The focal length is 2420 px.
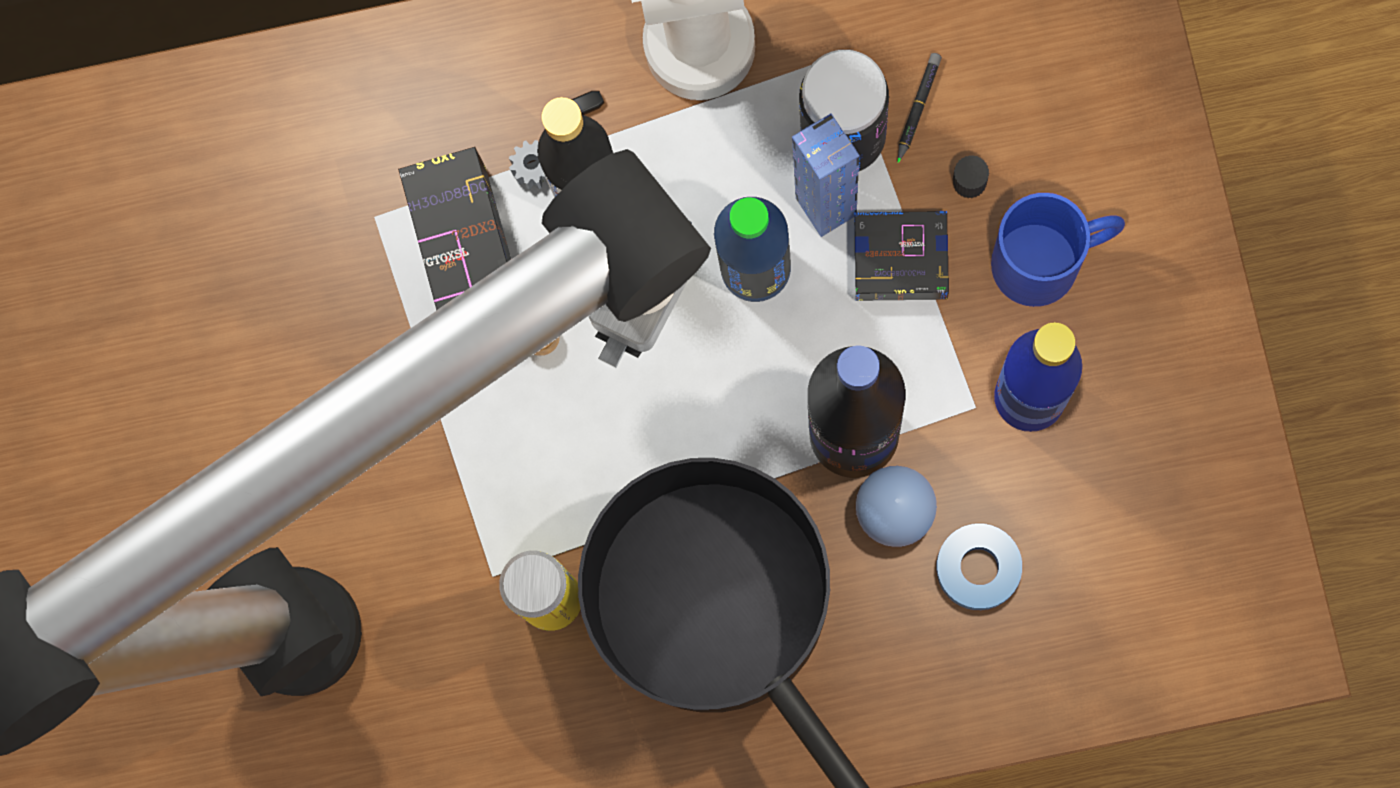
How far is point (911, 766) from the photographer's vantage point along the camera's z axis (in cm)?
198.9

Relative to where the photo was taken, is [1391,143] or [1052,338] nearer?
[1052,338]

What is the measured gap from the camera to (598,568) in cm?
200.4

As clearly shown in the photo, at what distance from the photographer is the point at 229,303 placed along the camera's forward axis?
6.858 ft

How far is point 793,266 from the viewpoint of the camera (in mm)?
2068

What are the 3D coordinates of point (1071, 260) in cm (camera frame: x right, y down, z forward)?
(31.6, -11.4, 205.4)

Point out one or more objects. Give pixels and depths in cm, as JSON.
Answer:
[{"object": "pot", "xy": [712, 594], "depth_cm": 201.7}]

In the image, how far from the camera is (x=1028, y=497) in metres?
2.02

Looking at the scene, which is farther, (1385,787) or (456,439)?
(1385,787)

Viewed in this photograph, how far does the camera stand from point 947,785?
2730 mm

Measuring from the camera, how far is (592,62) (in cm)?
211.2

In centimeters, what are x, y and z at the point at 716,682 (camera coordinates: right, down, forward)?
(1.4, 23.9, 200.4)

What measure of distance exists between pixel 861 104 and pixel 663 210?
370mm

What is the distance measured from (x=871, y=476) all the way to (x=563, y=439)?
267 mm

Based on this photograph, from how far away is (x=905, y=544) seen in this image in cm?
198.4

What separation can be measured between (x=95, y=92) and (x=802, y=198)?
63.5cm

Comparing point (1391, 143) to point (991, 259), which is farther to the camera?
point (1391, 143)

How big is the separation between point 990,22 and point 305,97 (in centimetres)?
60.2
